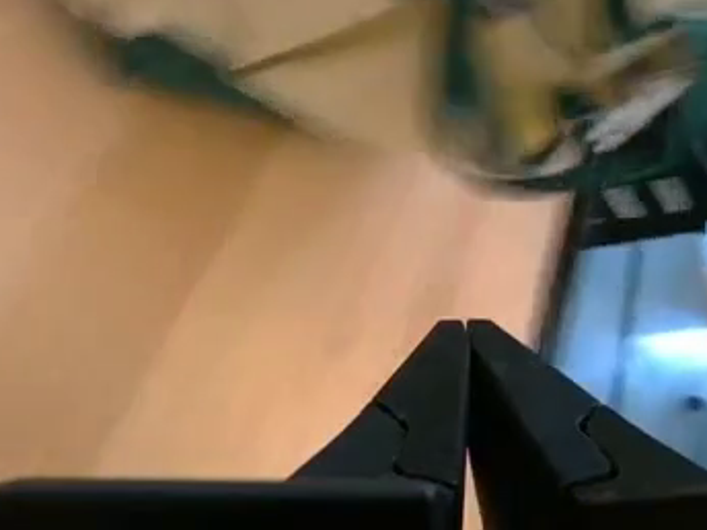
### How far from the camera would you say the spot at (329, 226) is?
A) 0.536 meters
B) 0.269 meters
B)

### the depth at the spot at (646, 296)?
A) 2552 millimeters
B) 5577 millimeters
A)

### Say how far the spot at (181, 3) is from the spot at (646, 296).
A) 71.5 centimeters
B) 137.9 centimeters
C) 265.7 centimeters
C)

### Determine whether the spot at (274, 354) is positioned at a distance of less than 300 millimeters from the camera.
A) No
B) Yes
B)

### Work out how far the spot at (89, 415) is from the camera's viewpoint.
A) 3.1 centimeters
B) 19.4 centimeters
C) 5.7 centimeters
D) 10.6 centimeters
B)

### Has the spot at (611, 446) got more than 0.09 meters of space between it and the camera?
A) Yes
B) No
B)

